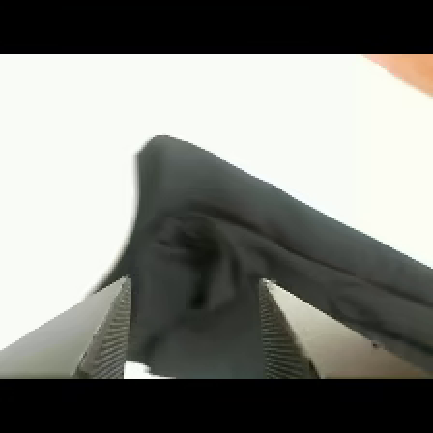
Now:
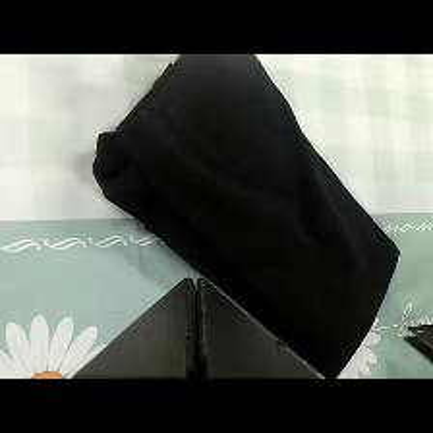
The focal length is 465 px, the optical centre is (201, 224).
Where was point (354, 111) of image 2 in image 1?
out of view
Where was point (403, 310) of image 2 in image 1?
out of view
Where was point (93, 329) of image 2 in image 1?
out of view
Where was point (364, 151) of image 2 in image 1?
out of view
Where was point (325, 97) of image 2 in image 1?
out of view
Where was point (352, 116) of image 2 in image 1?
out of view
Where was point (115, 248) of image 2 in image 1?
out of view
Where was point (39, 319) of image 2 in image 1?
out of view
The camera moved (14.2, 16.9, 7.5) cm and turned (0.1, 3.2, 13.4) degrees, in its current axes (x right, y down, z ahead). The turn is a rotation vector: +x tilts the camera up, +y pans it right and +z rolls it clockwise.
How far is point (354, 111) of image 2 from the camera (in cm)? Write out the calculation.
Match in image 1: out of view, so can't triangulate
Depth ≈ 53.1 cm
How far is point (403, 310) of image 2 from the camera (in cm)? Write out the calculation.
Match in image 1: out of view, so can't triangulate
Depth ≈ 54.3 cm
